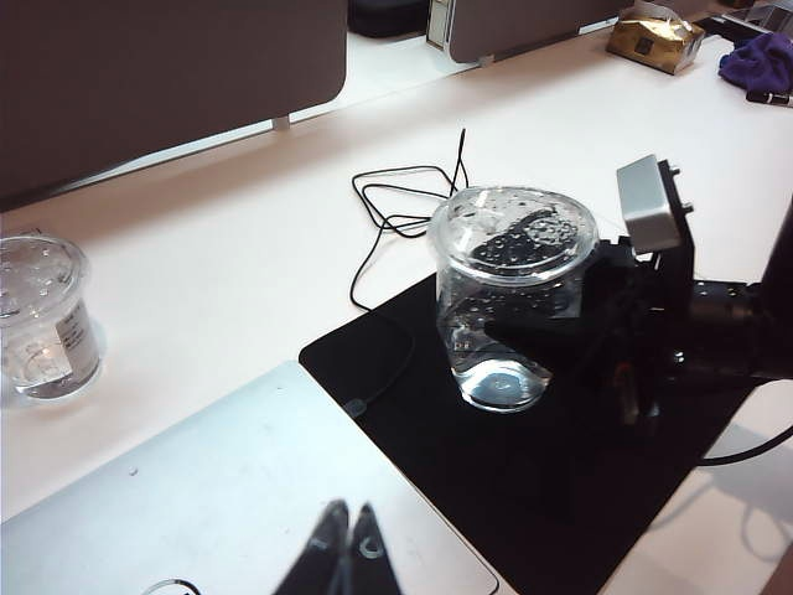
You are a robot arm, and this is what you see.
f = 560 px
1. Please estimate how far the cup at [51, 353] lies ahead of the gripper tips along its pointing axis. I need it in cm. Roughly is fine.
26 centimetres
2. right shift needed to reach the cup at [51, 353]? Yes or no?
no
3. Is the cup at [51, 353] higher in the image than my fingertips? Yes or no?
yes
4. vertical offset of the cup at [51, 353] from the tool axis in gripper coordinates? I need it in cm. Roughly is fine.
15 centimetres down
